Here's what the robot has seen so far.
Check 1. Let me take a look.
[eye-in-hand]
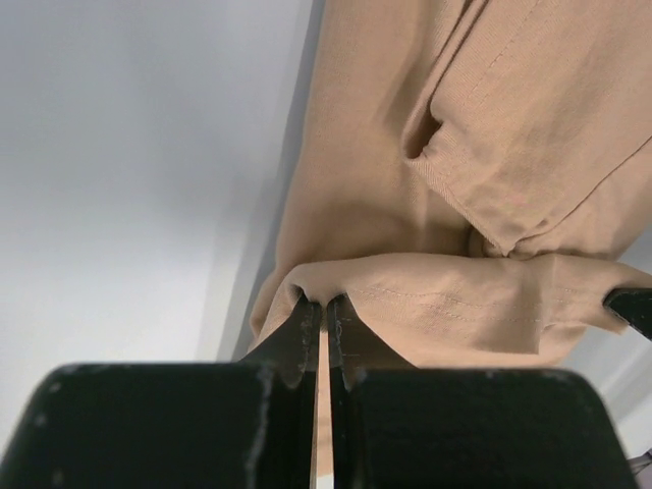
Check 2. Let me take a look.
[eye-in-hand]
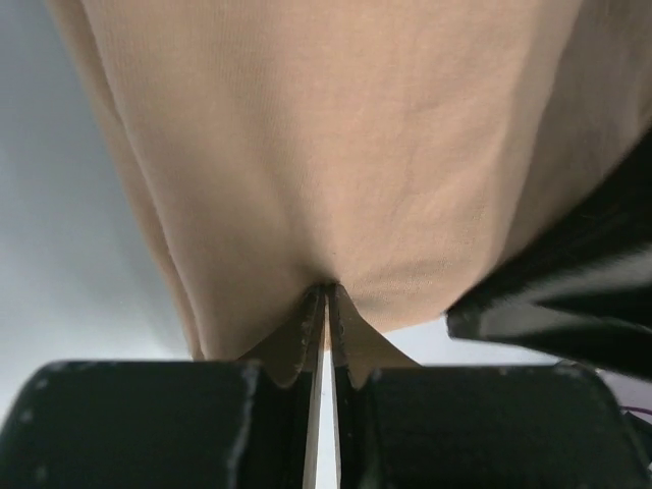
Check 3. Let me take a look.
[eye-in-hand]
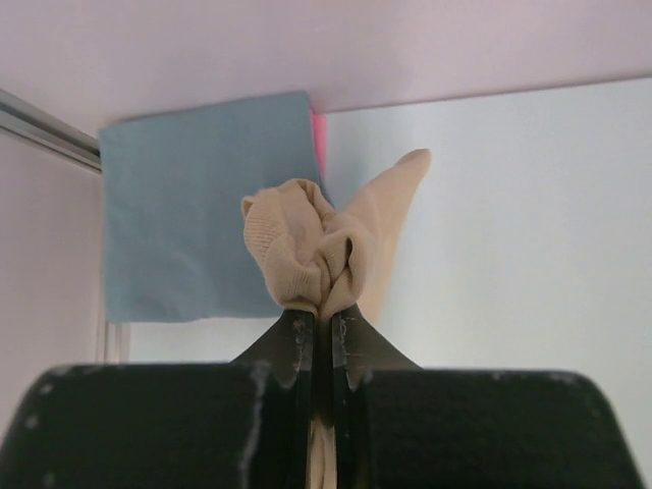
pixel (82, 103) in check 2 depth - 92 mm
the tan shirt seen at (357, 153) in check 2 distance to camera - 125 mm
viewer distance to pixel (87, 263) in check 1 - 144 mm
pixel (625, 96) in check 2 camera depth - 152 mm
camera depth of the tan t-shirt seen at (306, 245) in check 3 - 130 mm
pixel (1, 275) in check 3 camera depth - 395 mm
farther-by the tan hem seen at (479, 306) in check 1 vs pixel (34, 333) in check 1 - 43 mm
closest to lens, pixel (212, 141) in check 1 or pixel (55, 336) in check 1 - pixel (212, 141) in check 1
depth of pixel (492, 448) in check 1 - 30 mm
